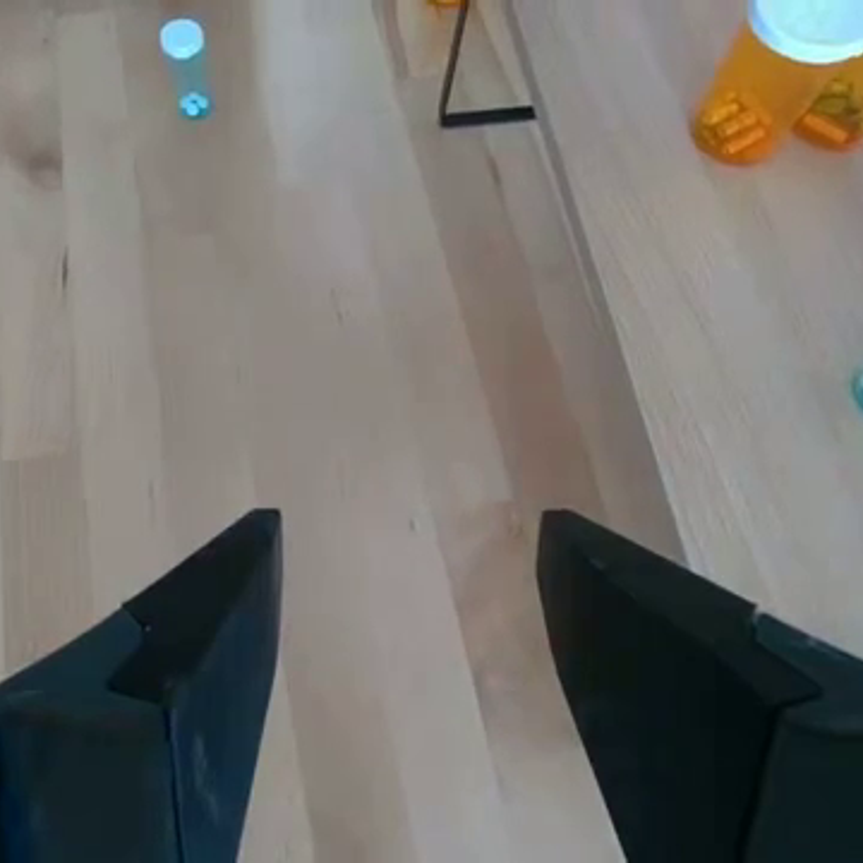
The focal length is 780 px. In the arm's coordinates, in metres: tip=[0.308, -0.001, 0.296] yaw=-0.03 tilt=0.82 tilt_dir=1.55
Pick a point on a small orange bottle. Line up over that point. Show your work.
Small orange bottle: pixel (770, 92)
Where the gripper would land: (357, 735)
Error right in the picture ≈ 0.169 m
Error up in the picture ≈ 0.232 m
Picture right, in the arm's axes = (cos(yaw), sin(yaw)) = (cos(-0.03), sin(-0.03)) = (1.000, -0.030)
Picture up, in the arm's axes = (-sin(yaw), cos(yaw)) = (0.030, 1.000)
Move = error right × picture right + error up × picture up = 0.169 × (1.000, -0.030) + 0.232 × (0.030, 1.000) = (0.176, 0.227) m
New position = tip + move = (0.308, -0.001) + (0.176, 0.227) = (0.484, 0.226) m
Distance to move = √(0.176² + 0.227²) = 0.287 m
Lined up before moving (within 0.02 m)? 0.287 ≥ 0.02, so no
